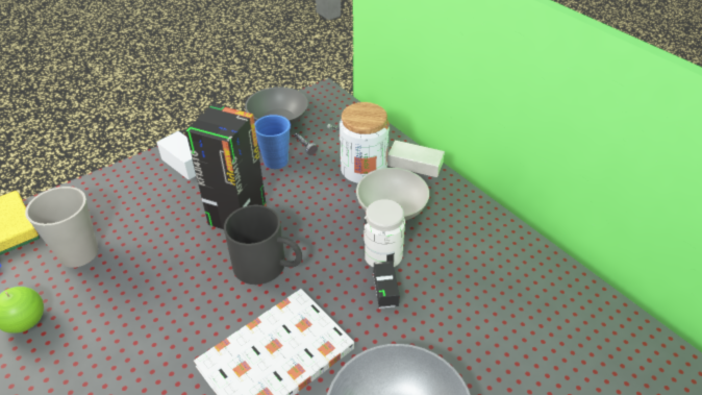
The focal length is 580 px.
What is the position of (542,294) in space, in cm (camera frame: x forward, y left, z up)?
(89.2, -29.6, -15.0)

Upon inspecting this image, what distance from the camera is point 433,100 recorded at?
119.4 cm

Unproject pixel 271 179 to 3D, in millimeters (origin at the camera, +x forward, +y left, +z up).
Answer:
(1088, 147, 33)

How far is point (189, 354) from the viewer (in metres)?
0.83

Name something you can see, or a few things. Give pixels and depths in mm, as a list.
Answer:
- book [273,359]: 803 mm
- cup [273,144]: 1059 mm
- jar [364,140]: 1000 mm
- box [177,154]: 1075 mm

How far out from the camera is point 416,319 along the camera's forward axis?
863 mm

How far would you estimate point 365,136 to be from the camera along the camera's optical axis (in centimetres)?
99.8

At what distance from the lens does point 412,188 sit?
1.05 metres

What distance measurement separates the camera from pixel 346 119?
1.01 metres

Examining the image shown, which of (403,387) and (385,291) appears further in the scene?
(385,291)

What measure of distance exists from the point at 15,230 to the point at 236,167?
1.259 ft

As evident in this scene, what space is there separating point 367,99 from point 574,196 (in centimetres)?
58.7

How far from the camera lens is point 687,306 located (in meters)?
0.90

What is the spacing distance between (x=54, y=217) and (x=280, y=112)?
1.584 ft

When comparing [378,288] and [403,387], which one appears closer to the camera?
[403,387]

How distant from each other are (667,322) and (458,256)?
36.5cm

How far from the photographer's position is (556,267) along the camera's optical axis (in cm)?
93.0

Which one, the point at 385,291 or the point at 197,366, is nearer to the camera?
the point at 197,366
